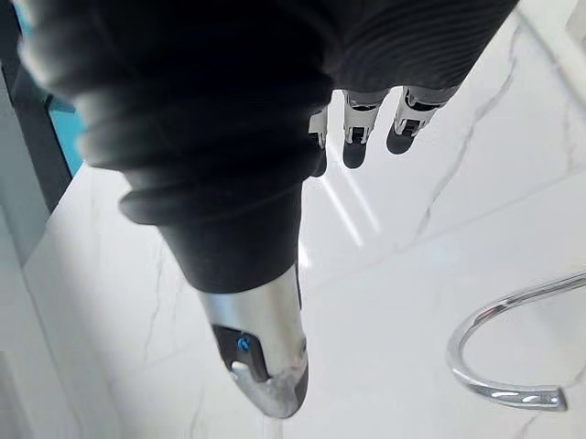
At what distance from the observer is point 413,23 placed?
0.06 metres

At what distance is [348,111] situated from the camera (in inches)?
6.34

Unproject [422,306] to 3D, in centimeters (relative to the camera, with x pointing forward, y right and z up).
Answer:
(43.8, 21.6, -12.0)

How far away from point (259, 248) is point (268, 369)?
0.129 feet

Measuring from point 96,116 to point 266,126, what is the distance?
0.03 metres

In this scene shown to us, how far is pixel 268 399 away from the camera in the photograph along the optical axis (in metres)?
0.08

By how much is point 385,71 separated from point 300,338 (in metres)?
0.09

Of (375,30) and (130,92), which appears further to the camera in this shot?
(375,30)

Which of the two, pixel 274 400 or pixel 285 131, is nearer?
pixel 285 131

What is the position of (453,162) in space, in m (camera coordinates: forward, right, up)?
(0.427, 0.259, 0.107)

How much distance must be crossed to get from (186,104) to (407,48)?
65 millimetres

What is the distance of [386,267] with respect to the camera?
47.3cm

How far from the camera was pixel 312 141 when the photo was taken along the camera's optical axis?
0.205 feet

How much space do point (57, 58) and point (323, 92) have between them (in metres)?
0.05

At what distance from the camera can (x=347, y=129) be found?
0.615 feet

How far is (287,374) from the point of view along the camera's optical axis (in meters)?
0.08

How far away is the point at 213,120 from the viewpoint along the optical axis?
46mm

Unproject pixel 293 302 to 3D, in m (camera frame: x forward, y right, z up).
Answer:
(0.077, 0.002, -0.020)

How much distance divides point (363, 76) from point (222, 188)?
6.9 centimetres

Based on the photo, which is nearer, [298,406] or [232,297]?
[232,297]

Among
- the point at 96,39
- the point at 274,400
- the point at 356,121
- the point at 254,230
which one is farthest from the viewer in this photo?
the point at 356,121

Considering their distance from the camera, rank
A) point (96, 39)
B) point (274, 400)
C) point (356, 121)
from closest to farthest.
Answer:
point (96, 39) < point (274, 400) < point (356, 121)

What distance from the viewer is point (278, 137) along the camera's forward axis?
5.4 centimetres
